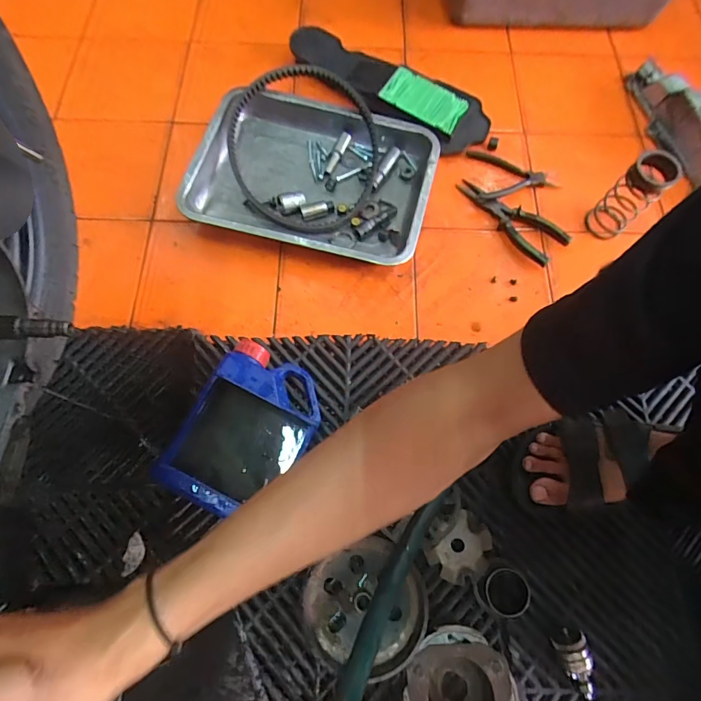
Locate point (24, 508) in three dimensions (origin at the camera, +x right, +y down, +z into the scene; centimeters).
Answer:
(-38.6, 18.6, 50.5)

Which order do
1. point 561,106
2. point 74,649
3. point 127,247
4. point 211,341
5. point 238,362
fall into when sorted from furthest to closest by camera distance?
point 561,106 > point 127,247 > point 211,341 > point 238,362 > point 74,649

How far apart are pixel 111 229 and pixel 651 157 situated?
75.4 cm

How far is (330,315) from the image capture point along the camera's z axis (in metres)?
0.601

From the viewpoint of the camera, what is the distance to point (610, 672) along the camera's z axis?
45.8 cm

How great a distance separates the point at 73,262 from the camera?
50.5 cm

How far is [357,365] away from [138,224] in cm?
39.6

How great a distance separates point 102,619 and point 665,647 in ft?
1.853

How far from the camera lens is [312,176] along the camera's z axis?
26.14 inches

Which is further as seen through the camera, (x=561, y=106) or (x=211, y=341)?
(x=561, y=106)

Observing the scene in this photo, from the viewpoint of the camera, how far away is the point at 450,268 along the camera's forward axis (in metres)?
0.623

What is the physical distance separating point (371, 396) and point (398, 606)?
242mm

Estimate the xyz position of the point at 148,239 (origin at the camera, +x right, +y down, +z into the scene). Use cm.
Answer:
(-30.1, -16.5, 63.6)

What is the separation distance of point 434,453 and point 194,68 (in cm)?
88.3

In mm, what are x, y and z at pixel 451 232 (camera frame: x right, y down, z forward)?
(153, -178, 645)

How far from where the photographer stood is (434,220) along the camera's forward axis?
2.129ft

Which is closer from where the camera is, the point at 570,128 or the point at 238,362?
the point at 238,362

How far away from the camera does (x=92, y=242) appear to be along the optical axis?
0.626 m

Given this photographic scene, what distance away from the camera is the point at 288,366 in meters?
0.533

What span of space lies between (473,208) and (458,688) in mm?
616

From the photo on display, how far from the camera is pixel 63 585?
1.556 ft

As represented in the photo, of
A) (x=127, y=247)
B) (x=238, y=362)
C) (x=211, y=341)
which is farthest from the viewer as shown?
(x=127, y=247)

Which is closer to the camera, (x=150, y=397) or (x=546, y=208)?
(x=150, y=397)
